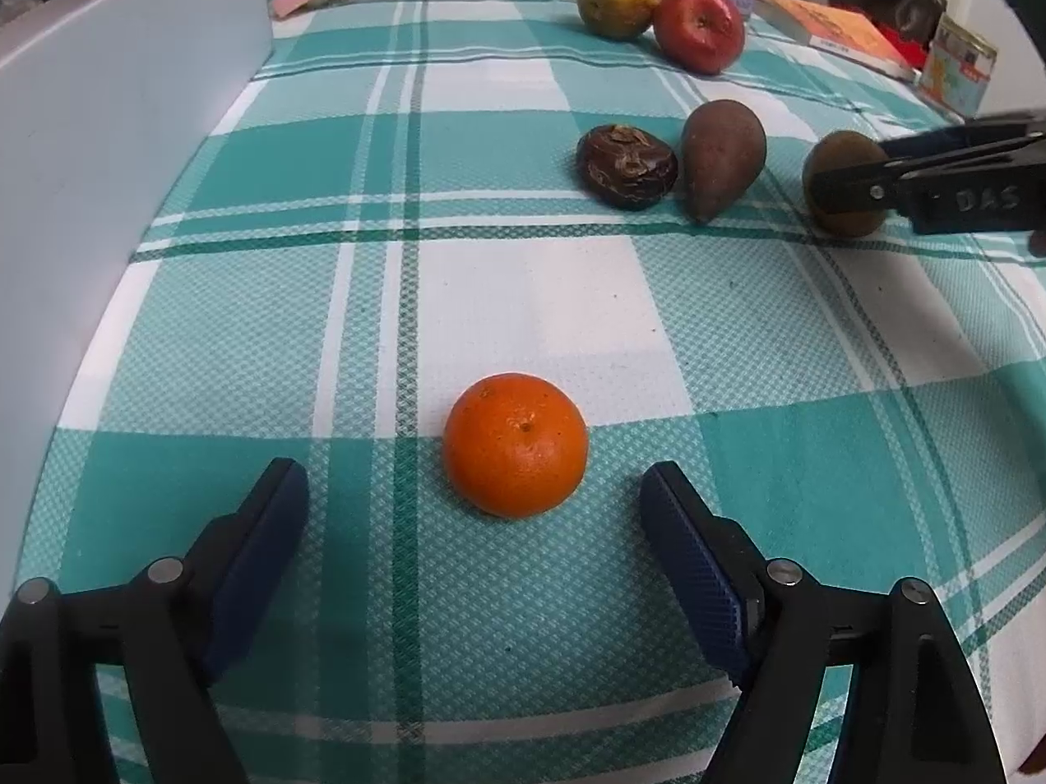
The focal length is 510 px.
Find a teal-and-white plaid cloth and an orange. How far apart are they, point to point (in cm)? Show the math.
Teal-and-white plaid cloth: at (520, 299), depth: about 15.9 cm
Orange: at (516, 445), depth: about 10.2 cm
Offset across the image: about 3.4 cm
Depth offset = 15.9 - 10.2 = 5.7 cm
Distance = sqrt(offset across the image^2 + depth offset^2) = sqrt(3.4^2 + 5.7^2) = 6.6 cm
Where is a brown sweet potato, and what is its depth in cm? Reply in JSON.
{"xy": [721, 168], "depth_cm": 17.4}
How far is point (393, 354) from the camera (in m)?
0.146
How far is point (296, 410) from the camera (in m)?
0.132
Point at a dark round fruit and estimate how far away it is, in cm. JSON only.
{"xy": [627, 165], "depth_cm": 18.0}
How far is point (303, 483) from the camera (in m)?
0.113
